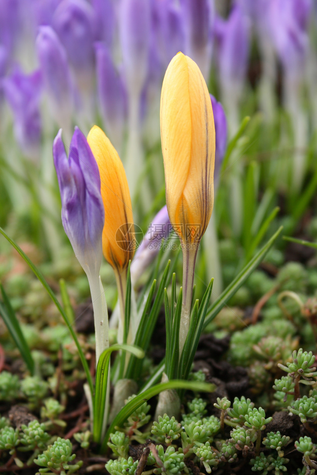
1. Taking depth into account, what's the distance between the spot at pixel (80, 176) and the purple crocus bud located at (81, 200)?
0.6 cm
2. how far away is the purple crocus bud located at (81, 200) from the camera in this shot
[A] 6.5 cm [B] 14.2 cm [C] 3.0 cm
B
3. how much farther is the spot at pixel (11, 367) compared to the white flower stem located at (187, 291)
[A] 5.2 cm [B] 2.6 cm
A
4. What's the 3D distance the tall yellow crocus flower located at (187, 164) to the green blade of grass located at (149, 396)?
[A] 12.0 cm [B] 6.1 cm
B
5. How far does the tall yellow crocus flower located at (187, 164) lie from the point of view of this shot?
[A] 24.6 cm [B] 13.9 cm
B
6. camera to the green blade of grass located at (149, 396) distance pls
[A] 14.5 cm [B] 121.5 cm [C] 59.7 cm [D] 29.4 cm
A
